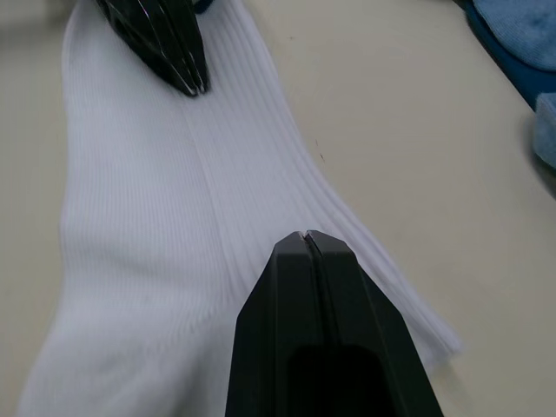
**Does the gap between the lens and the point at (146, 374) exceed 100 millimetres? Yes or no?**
no

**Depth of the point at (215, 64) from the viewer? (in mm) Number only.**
145

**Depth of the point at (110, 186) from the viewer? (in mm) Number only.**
106

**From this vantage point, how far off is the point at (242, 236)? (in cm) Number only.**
10

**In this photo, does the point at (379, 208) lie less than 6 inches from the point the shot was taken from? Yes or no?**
yes

